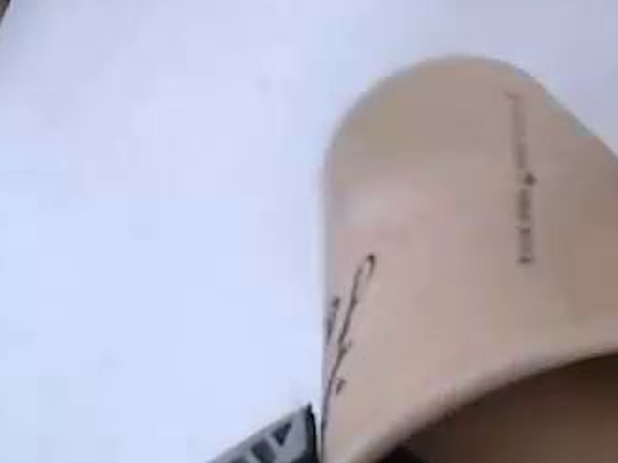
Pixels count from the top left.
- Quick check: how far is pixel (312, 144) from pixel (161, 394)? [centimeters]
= 10.5
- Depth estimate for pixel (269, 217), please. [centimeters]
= 26.0
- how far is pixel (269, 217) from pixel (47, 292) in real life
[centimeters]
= 13.3
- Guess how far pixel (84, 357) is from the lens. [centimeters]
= 32.7
